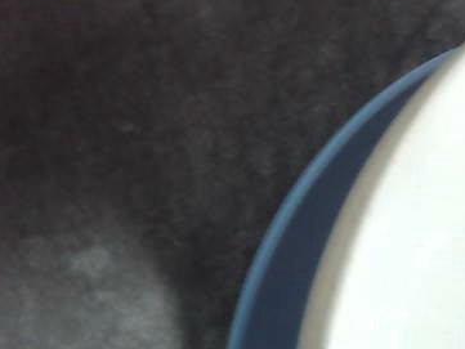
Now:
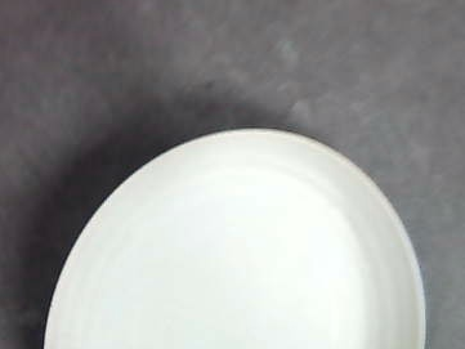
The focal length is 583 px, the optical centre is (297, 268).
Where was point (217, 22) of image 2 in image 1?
out of view
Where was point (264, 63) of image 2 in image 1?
out of view
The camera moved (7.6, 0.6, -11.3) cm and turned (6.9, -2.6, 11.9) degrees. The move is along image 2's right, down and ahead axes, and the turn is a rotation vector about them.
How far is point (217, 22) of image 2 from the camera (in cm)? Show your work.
Same point in image 1: out of view, so can't triangulate
Depth: about 29.6 cm
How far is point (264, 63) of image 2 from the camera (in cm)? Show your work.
Same point in image 1: out of view, so can't triangulate
Depth: about 31.0 cm
